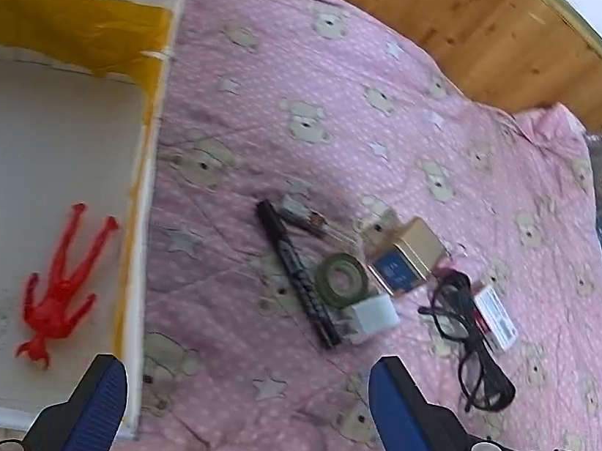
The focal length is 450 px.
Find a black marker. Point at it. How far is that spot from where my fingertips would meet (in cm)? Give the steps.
Where the fingertips would meet: at (246, 362), depth ≈ 13.1 cm
Black marker: at (296, 273), depth ≈ 36.3 cm
Forward = object depth - fingertip depth = 36.3 - 13.1 = 23.2 cm
Right of the fingertips ≈ 4.1 cm
Down from the fingertips ≈ -1.2 cm
Total distance = √(forward² + right² + down²) = √(23.2² + 4.1² + (-1.2)²) = 23.6 cm
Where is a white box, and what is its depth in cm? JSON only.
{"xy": [27, 127], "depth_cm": 32.9}
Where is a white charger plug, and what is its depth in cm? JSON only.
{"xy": [373, 317], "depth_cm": 36.3}
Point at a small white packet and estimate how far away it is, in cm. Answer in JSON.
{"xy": [496, 317], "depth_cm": 42.2}
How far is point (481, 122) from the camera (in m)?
0.585
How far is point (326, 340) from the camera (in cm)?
35.6
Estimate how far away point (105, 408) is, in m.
0.100
